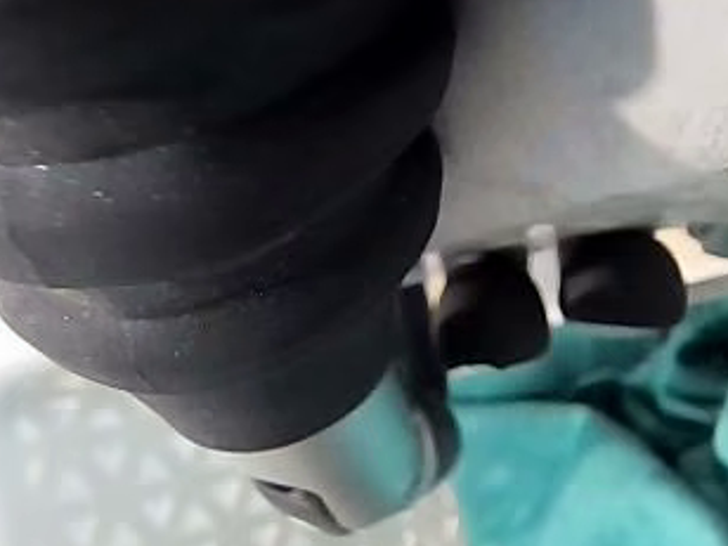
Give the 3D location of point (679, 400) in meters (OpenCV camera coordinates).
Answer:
(0.081, 0.034, 0.174)

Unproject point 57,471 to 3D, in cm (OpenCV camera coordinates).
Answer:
(-6.4, 4.3, 17.0)

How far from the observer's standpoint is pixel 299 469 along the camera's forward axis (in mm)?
79

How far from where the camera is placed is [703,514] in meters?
0.142

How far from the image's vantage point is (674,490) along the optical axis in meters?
0.151

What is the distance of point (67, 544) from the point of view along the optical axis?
0.170 m

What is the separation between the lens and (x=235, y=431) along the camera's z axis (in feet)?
0.238

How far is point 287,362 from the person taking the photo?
6.6 cm

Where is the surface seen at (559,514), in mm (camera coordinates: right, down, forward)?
(50, 62, 180)

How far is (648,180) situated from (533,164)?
0.037 feet

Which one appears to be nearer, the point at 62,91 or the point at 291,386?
the point at 62,91

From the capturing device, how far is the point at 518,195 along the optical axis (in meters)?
0.075

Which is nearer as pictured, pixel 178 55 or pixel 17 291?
pixel 178 55

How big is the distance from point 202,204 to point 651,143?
3.7cm

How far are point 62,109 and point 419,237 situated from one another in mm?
31

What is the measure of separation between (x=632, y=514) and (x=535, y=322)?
0.070 metres

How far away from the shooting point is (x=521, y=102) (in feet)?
0.205

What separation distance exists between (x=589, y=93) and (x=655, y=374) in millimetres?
142

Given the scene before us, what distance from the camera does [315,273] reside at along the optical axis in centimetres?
6.1

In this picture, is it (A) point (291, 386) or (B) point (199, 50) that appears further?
(A) point (291, 386)
